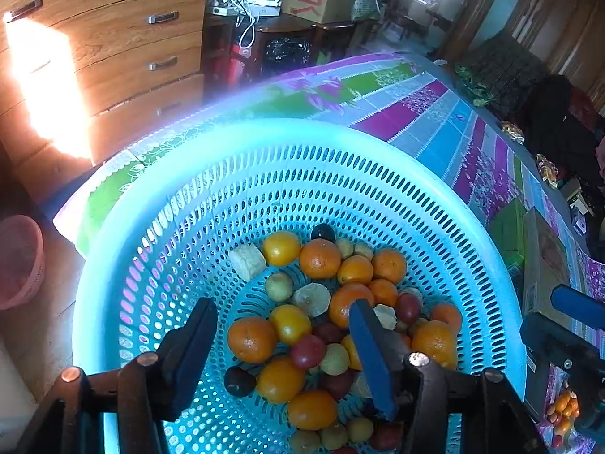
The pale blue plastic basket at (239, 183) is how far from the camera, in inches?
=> ~8.7 inches.
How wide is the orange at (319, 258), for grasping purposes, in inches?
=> ~1.6 inches.
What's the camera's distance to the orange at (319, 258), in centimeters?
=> ~25.2 centimeters.
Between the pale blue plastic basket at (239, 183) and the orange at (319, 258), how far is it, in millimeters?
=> ~99 millimeters.
